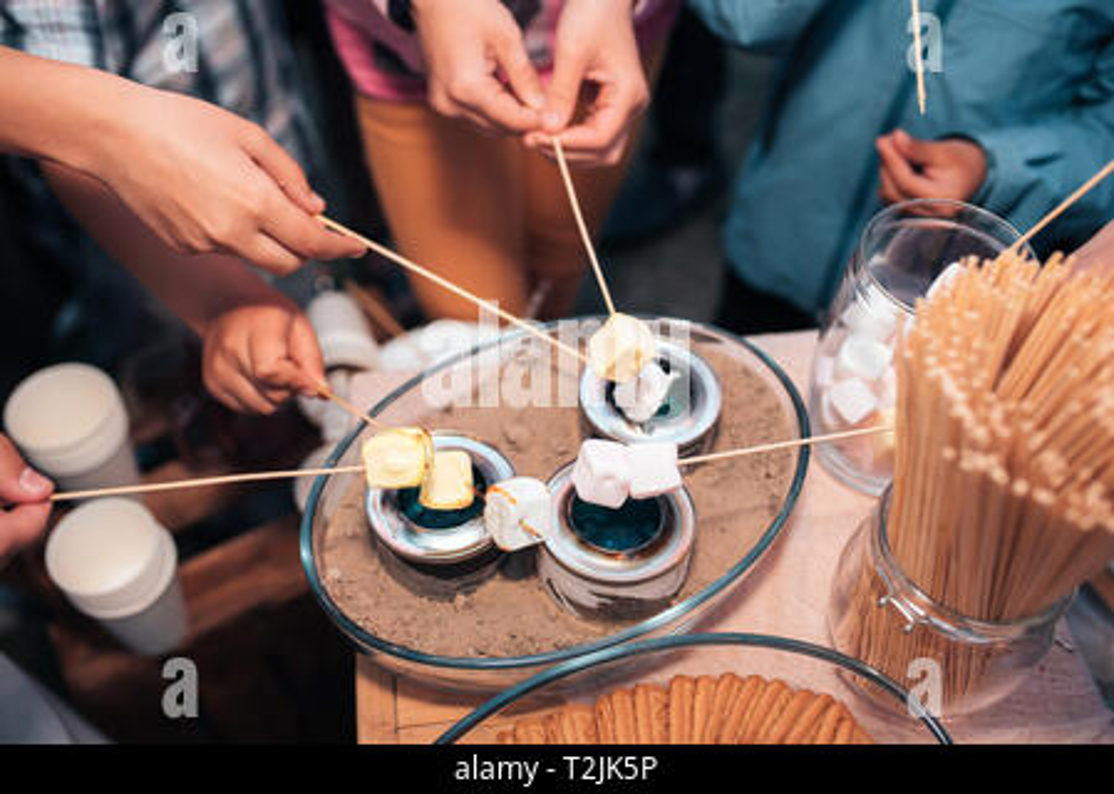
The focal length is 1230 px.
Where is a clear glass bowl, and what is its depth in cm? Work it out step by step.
Location: (705, 663)
Endpoints: (437, 743), (914, 698)
Size in the image = sqrt((914 - 437)^2 + (743 - 698)^2) = 479 px
Real size ≈ 23.0 cm
Depth = focal length * real size / size in the image = 1230 * 23.0 / 479 = 59.1 cm
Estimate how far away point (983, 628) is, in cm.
55.5
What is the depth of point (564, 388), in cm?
72.1
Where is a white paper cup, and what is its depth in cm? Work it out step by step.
Location: (120, 574)
Endpoints: (75, 509), (174, 646)
Size in the image = sqrt((174 - 75)^2 + (646 - 509)^2) = 169 px
Real size ≈ 10.7 cm
Depth = focal length * real size / size in the image = 1230 * 10.7 / 169 = 77.9 cm
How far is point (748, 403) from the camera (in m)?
0.709
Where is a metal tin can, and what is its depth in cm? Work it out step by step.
Location: (616, 566)
Endpoints: (539, 564), (690, 557)
Size in the image = sqrt((690 - 539)^2 + (564 - 557)^2) = 151 px
Real size ≈ 7.4 cm
Depth = focal length * real size / size in the image = 1230 * 7.4 / 151 = 60.3 cm
